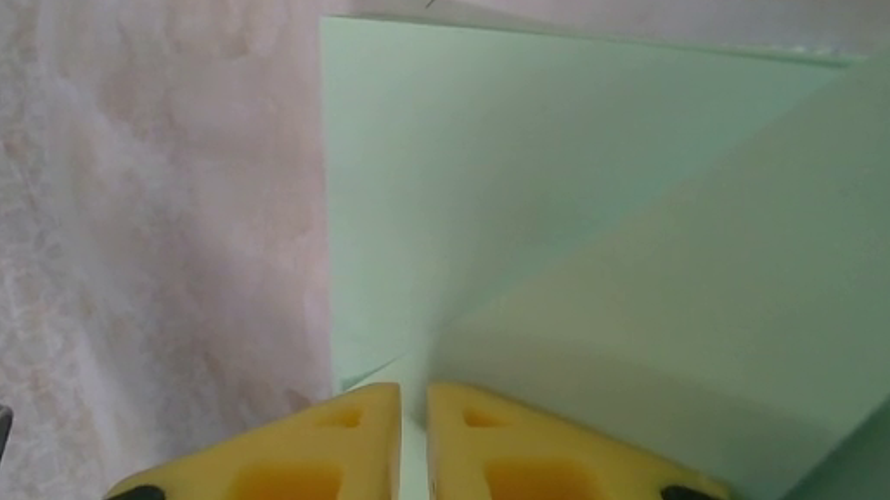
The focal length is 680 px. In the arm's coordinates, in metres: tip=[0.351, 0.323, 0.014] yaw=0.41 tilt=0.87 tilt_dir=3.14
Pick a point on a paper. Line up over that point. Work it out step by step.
Paper: at (551, 185)
Spot straight below the gripper: (444, 401)
Gap right in the image ≈ 0.019 m
Gap up in the image ≈ 0.033 m
Image right, in the arm's axes = (cos(yaw), sin(yaw)) = (cos(0.41), sin(0.41)) = (0.917, 0.399)
Image up, in the arm's axes = (-sin(yaw), cos(yaw)) = (-0.399, 0.917)
Move = gap right * image right + gap up * image up = 0.019 * (0.917, 0.399) + 0.033 * (-0.399, 0.917) = (0.004, 0.038) m
Goal = tip + move = (0.351, 0.323) + (0.004, 0.038) = (0.355, 0.361) m
Length of the move = sqrt(0.004^2 + 0.038^2) = 0.038 m
Lined up before the move (within 0.02 m)? 0.038 >= 0.02, so no
